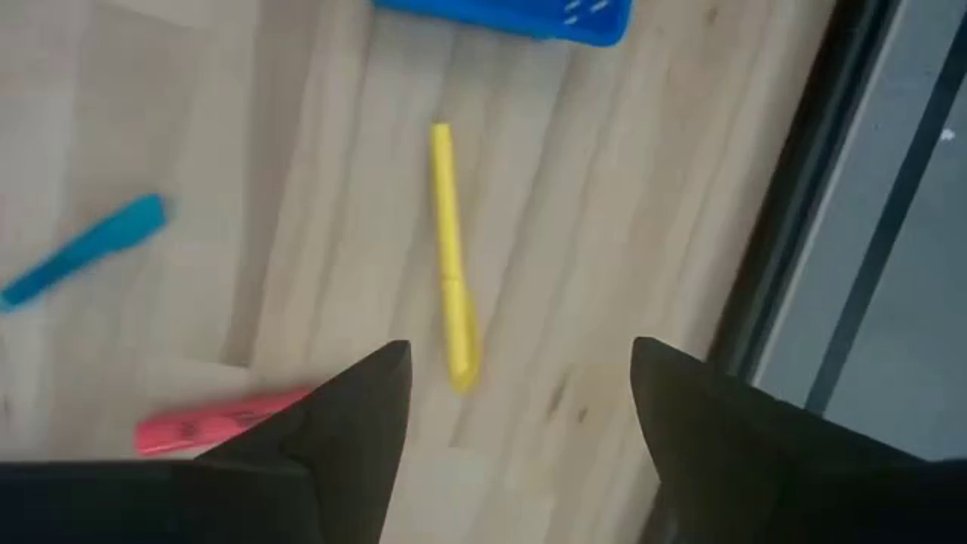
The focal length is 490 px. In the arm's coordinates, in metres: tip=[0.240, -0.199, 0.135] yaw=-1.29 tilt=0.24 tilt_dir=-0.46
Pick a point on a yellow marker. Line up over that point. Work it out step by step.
Yellow marker: at (458, 304)
Where the gripper would land: (453, 261)
Error right in the picture ≈ 0.002 m
Error up in the picture ≈ -0.022 m
Picture right, in the arm's axes = (cos(yaw), sin(yaw)) = (cos(-1.29), sin(-1.29)) = (0.277, -0.961)
Picture up, in the arm's axes = (-sin(yaw), cos(yaw)) = (0.961, 0.277)
Move = error right * picture right + error up * picture up = 0.002 * (0.277, -0.961) + (-0.022) * (0.961, 0.277) = (-0.021, -0.008) m
New position = tip + move = (0.240, -0.199) + (-0.021, -0.008) = (0.219, -0.207) m
Distance to move = sqrt((-0.021)^2 + (-0.008)^2) = 0.022 m
Already lined up (within 0.02 m)? 0.022 >= 0.02, so no
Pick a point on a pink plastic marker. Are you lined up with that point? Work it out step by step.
Pink plastic marker: at (173, 431)
Where the gripper would land: (453, 261)
Error right in the picture ≈ -0.139 m
Error up in the picture ≈ -0.081 m
Picture right, in the arm's axes = (cos(yaw), sin(yaw)) = (cos(-1.29), sin(-1.29)) = (0.277, -0.961)
Picture up, in the arm's axes = (-sin(yaw), cos(yaw)) = (0.961, 0.277)
Move = error right * picture right + error up * picture up = -0.139 * (0.277, -0.961) + (-0.081) * (0.961, 0.277) = (-0.116, 0.111) m
New position = tip + move = (0.240, -0.199) + (-0.116, 0.111) = (0.124, -0.088) m
Distance to move = sqrt((-0.116)^2 + 0.111^2) = 0.161 m
Lined up (within 0.02 m)? 0.161 >= 0.02, so no
